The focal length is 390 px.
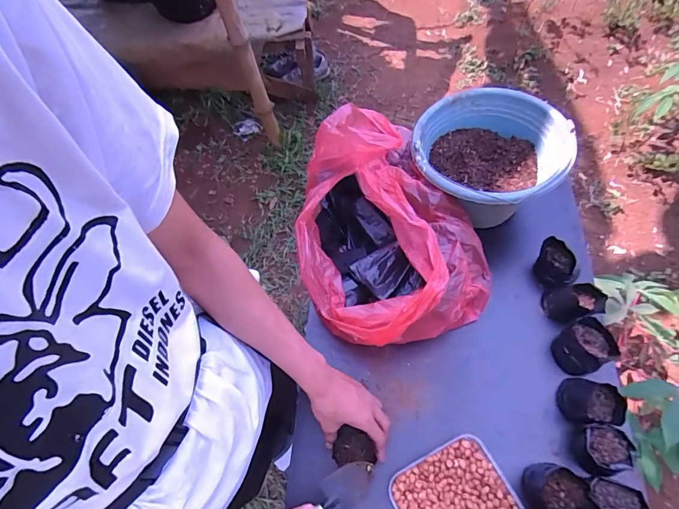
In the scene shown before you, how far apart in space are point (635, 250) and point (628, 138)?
598mm

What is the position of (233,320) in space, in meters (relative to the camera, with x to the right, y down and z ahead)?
(-0.121, 0.076, 0.450)

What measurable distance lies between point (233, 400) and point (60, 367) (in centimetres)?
21.6

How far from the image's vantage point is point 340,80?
2044mm

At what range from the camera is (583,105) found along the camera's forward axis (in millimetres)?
2002

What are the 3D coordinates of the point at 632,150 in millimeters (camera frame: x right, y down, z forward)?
(1356, -483, 1820)

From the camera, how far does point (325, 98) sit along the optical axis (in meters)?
1.98

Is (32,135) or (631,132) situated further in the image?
(631,132)

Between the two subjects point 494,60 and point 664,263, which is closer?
point 664,263

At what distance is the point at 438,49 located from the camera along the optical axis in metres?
2.16

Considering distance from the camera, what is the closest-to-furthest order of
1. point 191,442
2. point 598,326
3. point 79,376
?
point 79,376, point 191,442, point 598,326

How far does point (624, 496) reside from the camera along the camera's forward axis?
1.643 ft

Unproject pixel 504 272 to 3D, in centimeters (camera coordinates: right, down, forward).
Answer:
(32.2, 3.6, 76.8)

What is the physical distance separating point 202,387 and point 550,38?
2.62 meters

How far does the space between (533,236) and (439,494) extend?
501 millimetres

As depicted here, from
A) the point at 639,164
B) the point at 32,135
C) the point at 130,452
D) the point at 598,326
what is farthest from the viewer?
the point at 639,164

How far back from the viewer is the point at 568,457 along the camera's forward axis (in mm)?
572

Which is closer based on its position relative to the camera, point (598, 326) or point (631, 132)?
point (598, 326)

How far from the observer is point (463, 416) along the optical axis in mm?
616

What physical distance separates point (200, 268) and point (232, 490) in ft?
0.93

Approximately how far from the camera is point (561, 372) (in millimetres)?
649

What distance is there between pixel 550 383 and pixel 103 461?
2.072 ft

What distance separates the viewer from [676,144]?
72.36 inches
